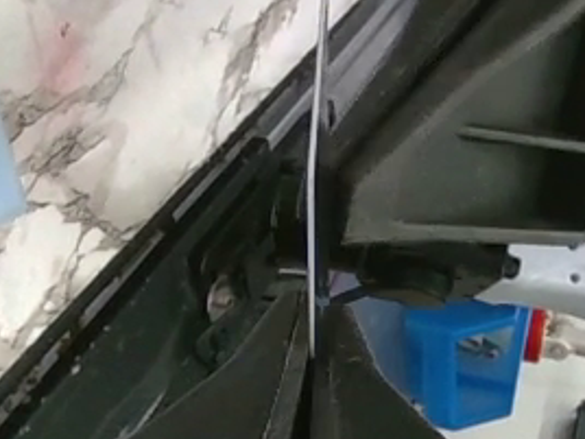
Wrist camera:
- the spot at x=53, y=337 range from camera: 36.4cm
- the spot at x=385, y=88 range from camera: 17.6cm
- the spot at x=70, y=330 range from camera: 37.5cm
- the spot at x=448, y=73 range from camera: 17.6cm
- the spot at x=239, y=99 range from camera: 48.8cm
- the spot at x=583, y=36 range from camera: 20.3cm
